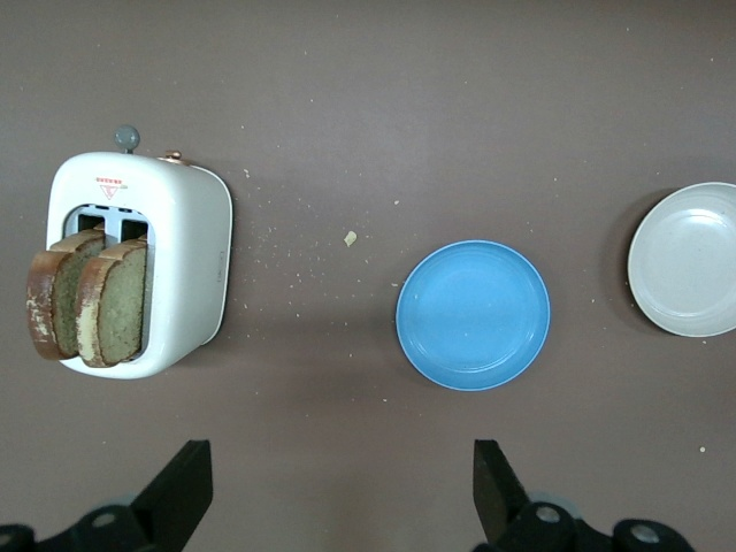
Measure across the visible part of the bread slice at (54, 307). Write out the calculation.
True size ≈ 10.6 cm
Opposite edges: (42, 356), (72, 235)
Size in the image = √((72 − 42)² + (356 − 235)²) = 125 px
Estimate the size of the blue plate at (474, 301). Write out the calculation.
True size ≈ 19.9 cm
Opposite edges: (418, 370), (527, 261)
Size in the image = √((527 − 418)² + (370 − 261)²) = 154 px
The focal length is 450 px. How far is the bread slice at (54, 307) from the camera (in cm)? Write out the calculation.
Depth = focal length × true size ÷ size in the image = 450 × 10.6 ÷ 125 = 38.2 cm
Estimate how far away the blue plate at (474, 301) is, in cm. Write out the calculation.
Depth = focal length × true size ÷ size in the image = 450 × 19.9 ÷ 154 = 58.1 cm
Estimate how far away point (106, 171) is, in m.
0.412
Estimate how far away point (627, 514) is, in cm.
63.8
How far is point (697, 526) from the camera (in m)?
0.641
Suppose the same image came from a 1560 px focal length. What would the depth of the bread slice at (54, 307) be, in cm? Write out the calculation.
Depth = focal length × true size ÷ size in the image = 1560 × 10.6 ÷ 125 = 132.3 cm
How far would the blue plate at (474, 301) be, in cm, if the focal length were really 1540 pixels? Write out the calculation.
Depth = focal length × true size ÷ size in the image = 1540 × 19.9 ÷ 154 = 199.0 cm
